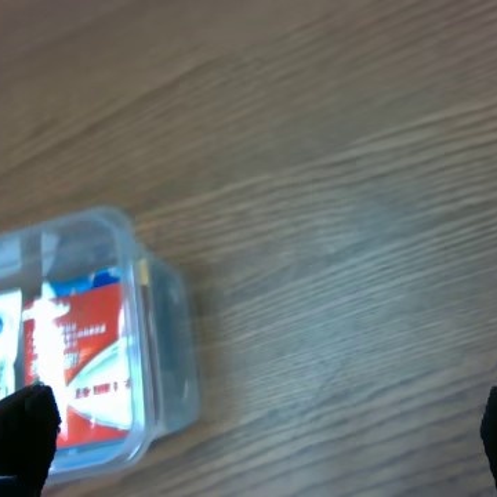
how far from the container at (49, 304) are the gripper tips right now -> The container lies roughly 23.9 cm from the fingertips.
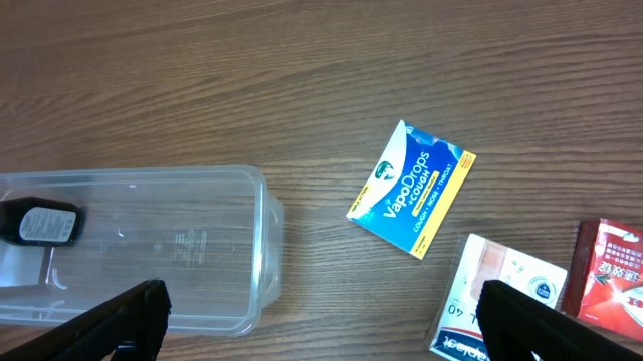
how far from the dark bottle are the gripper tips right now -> The dark bottle lies roughly 39.4 cm from the fingertips.
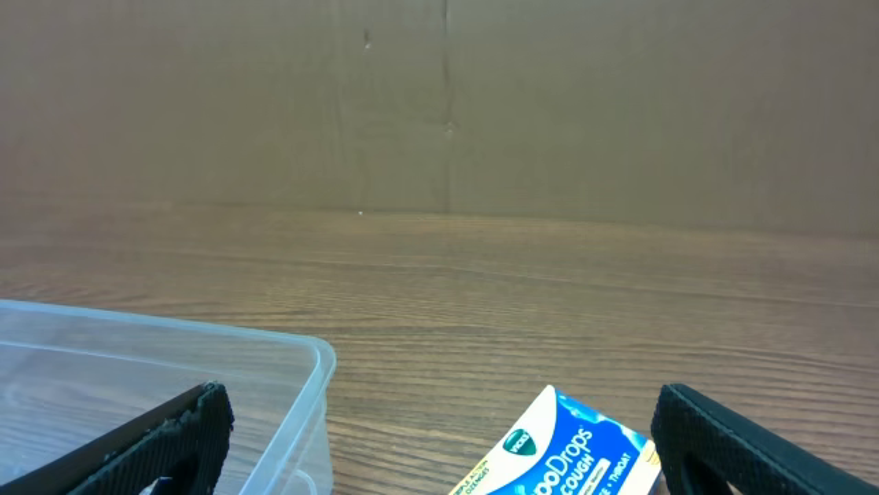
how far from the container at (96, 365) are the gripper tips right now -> The container lies roughly 29.8 cm from the fingertips.
